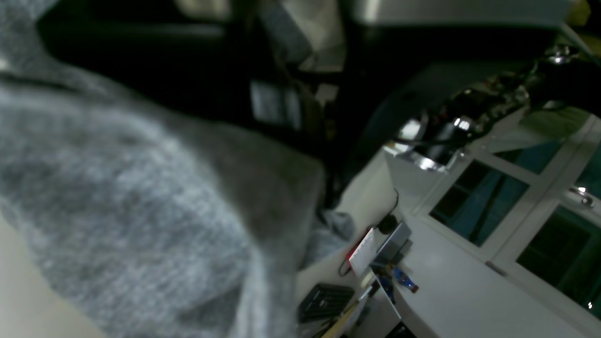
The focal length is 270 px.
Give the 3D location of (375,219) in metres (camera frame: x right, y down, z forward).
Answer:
(0.211, 0.142, 0.768)

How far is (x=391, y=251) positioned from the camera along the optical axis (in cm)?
116.2

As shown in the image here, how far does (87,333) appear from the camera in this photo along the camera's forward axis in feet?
0.92

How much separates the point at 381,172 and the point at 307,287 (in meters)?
0.34

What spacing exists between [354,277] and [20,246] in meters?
0.90

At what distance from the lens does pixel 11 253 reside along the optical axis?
7.66 inches

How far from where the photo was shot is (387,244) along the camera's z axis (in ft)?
3.42

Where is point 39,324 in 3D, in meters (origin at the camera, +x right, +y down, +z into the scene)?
(-0.237, 0.142, 0.237)

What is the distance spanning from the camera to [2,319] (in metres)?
0.21

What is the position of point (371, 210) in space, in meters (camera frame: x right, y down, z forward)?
(0.187, 0.109, 0.712)

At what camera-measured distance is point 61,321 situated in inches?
9.91

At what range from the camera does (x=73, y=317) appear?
10.23 inches

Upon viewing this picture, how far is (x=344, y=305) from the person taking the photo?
1012 millimetres

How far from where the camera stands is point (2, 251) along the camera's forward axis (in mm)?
189
